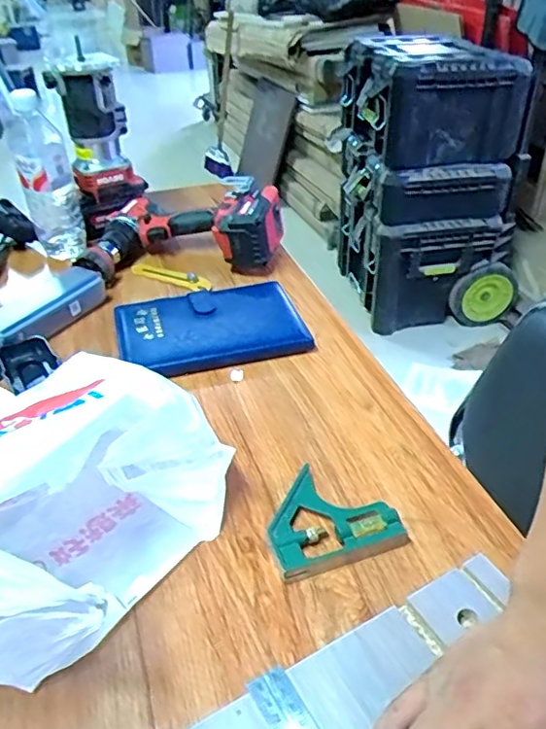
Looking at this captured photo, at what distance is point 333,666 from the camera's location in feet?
1.192

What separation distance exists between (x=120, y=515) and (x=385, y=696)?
24.2cm

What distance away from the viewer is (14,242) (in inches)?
33.70

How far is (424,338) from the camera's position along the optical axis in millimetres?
1931

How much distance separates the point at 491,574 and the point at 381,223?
4.763 ft

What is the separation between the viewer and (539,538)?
1.130 ft

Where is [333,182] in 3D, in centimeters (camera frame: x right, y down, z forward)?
(26.9, -80.8, 257.5)

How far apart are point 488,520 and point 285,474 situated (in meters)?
0.171

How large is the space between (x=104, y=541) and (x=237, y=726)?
17.9 cm

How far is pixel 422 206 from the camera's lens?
65.97 inches

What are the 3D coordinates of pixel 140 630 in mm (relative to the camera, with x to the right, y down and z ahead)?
(-91, 183, 400)

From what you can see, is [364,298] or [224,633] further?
[364,298]

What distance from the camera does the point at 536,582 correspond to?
1.102ft

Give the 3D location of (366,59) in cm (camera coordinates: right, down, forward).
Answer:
(28.0, -91.0, 173.4)

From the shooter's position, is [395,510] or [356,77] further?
[356,77]

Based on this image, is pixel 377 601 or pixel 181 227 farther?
pixel 181 227

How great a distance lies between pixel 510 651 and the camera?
314 mm

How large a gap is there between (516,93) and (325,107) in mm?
1161

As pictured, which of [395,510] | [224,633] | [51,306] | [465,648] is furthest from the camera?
[51,306]

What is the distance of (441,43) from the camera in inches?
70.44

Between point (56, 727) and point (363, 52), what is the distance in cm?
186.6

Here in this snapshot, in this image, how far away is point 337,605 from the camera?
41.3 cm

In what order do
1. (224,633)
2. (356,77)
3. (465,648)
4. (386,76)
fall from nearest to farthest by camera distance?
(465,648), (224,633), (386,76), (356,77)
